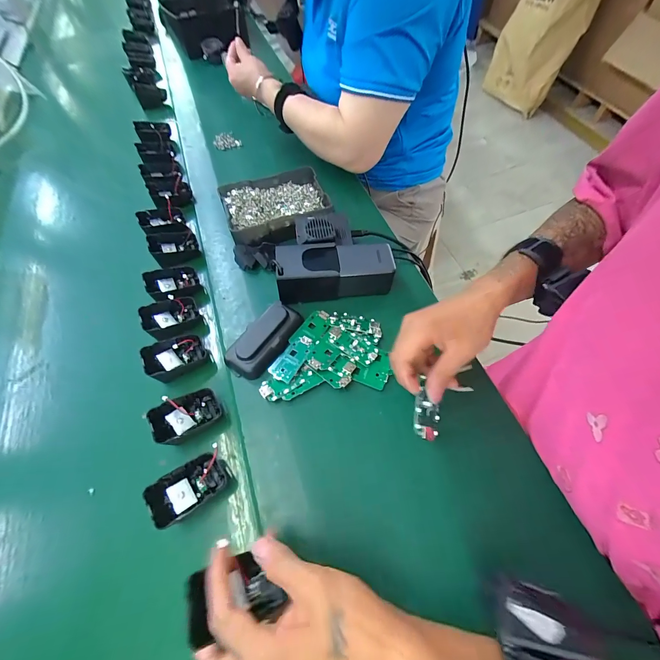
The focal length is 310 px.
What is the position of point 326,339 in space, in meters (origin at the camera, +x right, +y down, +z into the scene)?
(-0.004, 0.012, 0.390)

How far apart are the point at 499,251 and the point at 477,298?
132.4 cm

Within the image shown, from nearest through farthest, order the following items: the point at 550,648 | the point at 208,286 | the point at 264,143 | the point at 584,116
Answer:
the point at 550,648
the point at 208,286
the point at 264,143
the point at 584,116

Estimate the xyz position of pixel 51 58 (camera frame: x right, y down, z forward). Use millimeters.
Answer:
(-1107, -1079, 1235)

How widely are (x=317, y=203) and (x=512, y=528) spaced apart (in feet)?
1.57

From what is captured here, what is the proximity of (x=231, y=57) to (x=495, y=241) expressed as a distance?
132.2 centimetres

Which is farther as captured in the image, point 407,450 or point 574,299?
point 407,450

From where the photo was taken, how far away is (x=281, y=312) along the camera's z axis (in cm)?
39.8

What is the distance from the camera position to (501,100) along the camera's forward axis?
1851mm

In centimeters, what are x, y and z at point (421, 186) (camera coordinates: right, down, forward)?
(19.3, -30.5, 65.9)

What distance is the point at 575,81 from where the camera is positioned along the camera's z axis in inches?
68.30

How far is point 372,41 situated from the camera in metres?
0.43

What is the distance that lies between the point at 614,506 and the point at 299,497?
0.26 metres

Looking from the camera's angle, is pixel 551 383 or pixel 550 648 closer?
pixel 550 648

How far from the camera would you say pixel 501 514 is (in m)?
0.29

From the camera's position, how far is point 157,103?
0.78 meters

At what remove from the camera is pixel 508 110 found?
187.8 centimetres

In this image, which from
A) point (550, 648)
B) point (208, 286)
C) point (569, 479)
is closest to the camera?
point (550, 648)

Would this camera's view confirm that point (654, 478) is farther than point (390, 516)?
No

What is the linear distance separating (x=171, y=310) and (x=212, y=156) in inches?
15.48

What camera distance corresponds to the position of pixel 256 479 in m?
0.32

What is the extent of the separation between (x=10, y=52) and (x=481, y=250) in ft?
6.62

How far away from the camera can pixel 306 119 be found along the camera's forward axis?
0.51 meters
